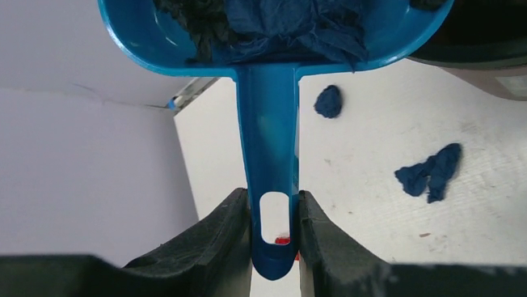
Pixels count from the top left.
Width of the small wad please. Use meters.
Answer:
around 0.037 meters
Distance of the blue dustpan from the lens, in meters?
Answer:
around 0.118 meters
